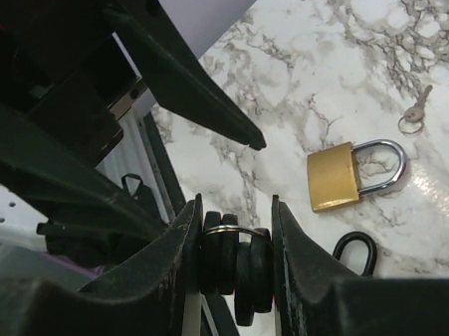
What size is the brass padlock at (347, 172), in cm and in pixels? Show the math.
Physical span ≈ 9.9 cm
Edge pixels: (308, 184), (406, 156)
Apparent span = √((406 − 308)² + (184 − 156)²) = 102 px
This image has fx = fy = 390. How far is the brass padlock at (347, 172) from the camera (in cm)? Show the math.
Depth = focal length × physical span / apparent span = 390 × 9.9 / 102 = 37.9 cm
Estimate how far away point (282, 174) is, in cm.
45.6
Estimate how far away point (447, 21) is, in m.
0.41
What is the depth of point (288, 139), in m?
0.47
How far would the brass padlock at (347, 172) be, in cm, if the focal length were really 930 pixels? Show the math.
Depth = focal length × physical span / apparent span = 930 × 9.9 / 102 = 90.3 cm
